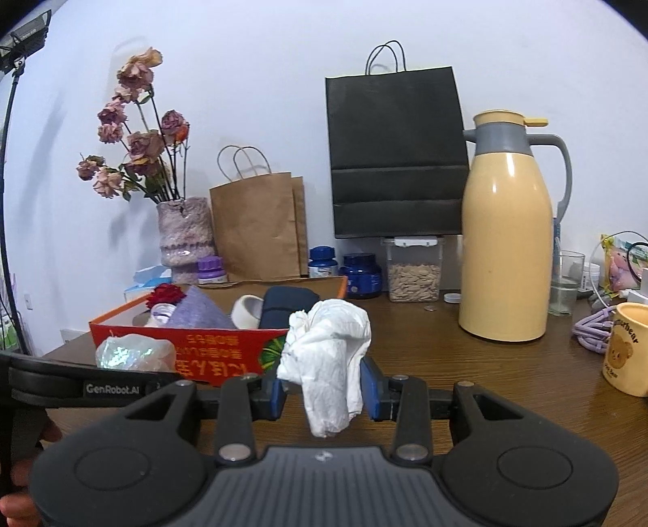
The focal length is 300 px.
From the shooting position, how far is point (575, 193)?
50.9 cm

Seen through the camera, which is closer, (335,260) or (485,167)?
(485,167)

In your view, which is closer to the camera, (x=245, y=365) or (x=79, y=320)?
(x=245, y=365)

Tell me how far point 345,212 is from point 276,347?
32.4cm

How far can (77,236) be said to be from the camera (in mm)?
800

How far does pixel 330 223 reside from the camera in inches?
25.29

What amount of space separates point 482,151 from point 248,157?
50.6 cm

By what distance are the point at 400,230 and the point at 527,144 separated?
264 millimetres

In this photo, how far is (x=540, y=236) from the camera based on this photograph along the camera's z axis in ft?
0.99

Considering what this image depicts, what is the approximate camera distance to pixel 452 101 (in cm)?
41.8

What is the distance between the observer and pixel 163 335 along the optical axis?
0.937ft

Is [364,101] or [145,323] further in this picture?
[364,101]

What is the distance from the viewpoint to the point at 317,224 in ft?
2.13

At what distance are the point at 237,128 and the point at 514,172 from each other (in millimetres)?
598

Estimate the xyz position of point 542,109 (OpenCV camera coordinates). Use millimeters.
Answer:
(514, -433, 470)

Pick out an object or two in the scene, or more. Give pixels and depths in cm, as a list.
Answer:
- tall yellow thermos jug (506, 251): 32.1 cm
- white crumpled wad (328, 365): 11.5 cm

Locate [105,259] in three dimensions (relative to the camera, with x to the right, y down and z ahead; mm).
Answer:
(-721, -111, 795)

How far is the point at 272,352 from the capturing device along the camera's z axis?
0.27 metres
